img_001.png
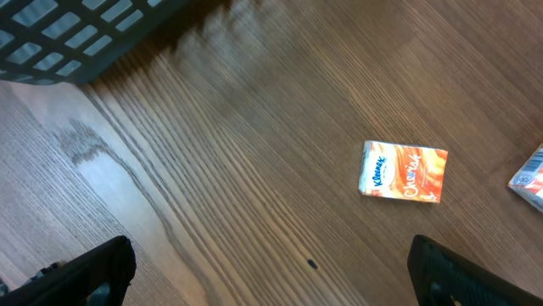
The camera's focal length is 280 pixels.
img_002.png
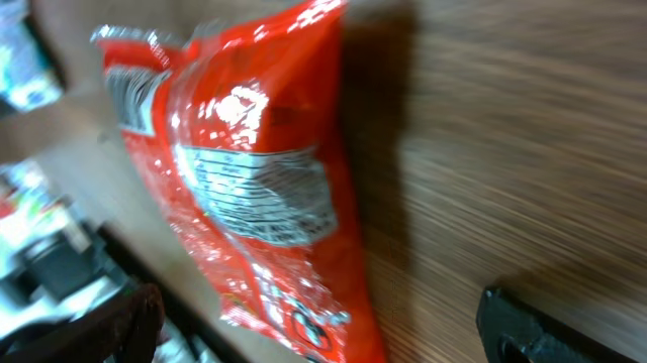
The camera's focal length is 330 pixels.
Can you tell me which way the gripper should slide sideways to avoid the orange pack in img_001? left
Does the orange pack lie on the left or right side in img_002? left
